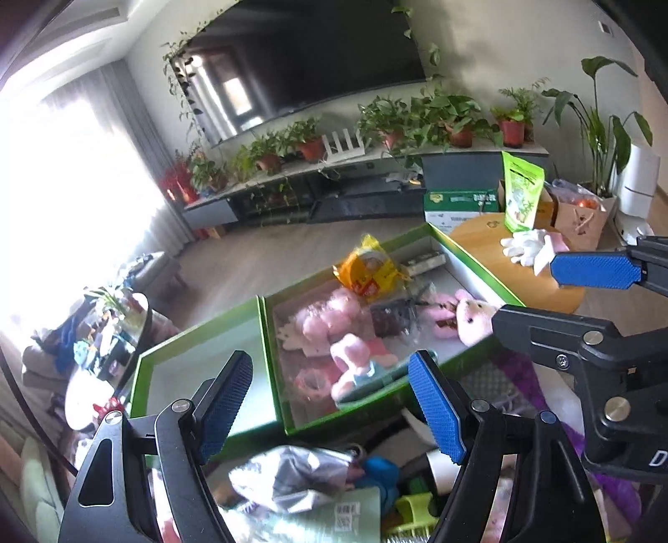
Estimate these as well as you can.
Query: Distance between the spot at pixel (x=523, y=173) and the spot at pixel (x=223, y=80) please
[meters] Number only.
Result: 1.858
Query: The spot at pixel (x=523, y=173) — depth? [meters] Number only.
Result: 0.441
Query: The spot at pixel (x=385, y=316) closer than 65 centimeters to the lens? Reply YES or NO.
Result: YES
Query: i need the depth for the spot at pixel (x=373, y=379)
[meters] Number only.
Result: 0.231
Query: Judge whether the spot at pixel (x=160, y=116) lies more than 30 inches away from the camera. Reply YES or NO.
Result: YES
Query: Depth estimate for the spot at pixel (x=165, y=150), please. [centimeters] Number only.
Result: 188.6
